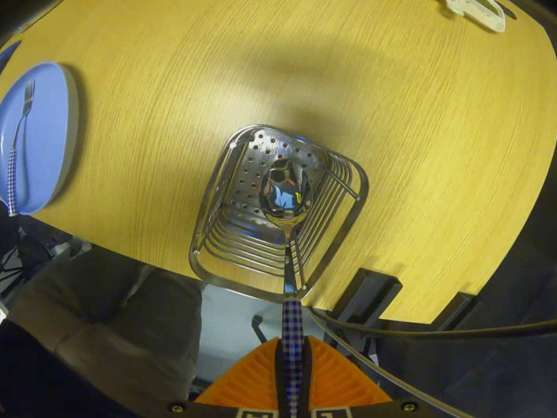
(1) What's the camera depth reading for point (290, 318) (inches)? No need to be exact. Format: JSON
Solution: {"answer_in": 5}
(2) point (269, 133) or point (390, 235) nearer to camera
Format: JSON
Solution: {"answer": "point (269, 133)"}
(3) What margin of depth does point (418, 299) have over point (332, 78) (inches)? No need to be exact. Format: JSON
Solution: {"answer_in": 4}
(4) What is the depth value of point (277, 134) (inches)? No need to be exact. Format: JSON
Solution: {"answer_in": 8}
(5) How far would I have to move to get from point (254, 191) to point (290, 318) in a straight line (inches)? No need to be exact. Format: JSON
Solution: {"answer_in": 5}
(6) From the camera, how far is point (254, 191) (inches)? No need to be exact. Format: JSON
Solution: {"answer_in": 9}
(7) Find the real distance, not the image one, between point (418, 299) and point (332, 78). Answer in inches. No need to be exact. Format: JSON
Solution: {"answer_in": 13}
